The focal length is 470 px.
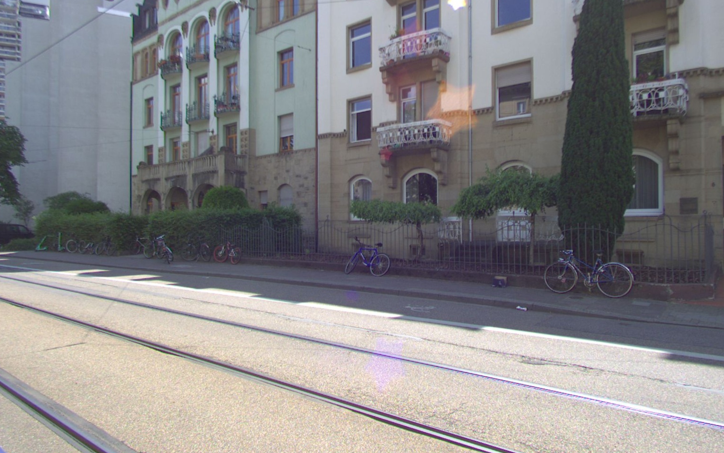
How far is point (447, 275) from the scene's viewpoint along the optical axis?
481 inches

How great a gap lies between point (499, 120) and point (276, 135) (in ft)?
41.5

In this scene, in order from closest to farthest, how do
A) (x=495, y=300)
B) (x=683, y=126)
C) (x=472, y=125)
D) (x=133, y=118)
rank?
1. (x=495, y=300)
2. (x=683, y=126)
3. (x=472, y=125)
4. (x=133, y=118)

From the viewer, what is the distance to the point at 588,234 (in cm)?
1060

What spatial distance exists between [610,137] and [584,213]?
1.69m

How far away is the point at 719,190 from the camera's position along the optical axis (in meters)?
13.3

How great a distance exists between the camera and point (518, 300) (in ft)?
31.0

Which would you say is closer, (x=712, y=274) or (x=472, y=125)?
(x=712, y=274)

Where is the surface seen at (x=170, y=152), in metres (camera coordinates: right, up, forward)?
(-13.02, 4.93, 32.06)

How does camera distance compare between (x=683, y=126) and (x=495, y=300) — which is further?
(x=683, y=126)

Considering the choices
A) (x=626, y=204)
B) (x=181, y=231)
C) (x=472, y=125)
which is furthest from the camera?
(x=181, y=231)

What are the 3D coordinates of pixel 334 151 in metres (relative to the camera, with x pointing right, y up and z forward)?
(-1.34, 3.55, 22.88)

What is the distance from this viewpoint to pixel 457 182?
1838 cm

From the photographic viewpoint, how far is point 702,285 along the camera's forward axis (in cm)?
923

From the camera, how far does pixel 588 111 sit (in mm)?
10580

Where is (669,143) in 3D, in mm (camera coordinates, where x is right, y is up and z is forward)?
(8926, 2334, 13566)

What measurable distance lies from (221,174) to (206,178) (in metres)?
1.31

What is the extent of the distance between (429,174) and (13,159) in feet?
127

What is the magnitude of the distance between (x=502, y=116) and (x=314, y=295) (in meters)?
13.9

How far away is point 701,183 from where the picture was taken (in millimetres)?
13526

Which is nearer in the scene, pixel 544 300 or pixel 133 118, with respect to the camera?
pixel 544 300

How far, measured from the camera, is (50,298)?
33.0ft

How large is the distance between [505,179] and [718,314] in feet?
18.1
